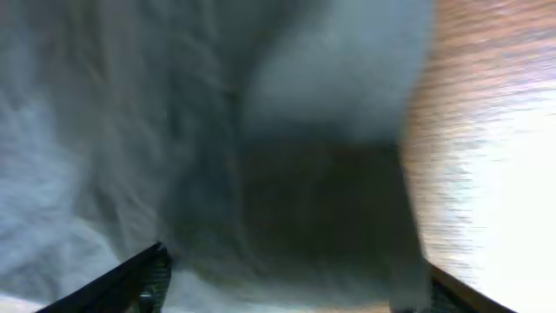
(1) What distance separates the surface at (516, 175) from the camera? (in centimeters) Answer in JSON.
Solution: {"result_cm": 8.1}
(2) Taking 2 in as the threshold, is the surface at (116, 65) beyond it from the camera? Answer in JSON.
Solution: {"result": true}
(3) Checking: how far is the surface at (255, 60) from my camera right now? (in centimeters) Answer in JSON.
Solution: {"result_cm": 9.0}
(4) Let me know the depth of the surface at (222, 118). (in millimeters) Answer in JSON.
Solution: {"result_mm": 102}
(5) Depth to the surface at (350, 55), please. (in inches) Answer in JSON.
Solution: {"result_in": 3.2}
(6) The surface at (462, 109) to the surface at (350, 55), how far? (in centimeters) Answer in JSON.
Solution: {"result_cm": 3.5}
